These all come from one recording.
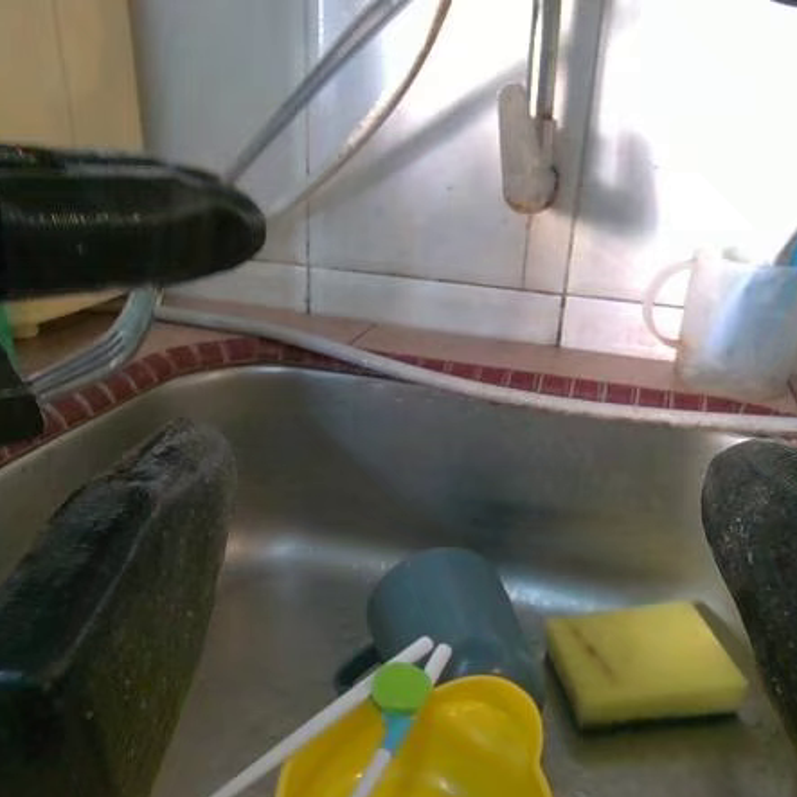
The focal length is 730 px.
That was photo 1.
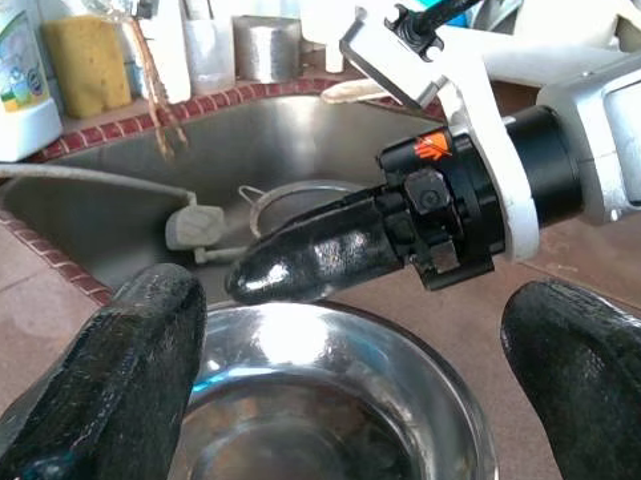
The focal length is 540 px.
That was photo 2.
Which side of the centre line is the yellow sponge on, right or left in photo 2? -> left
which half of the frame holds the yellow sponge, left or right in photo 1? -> right
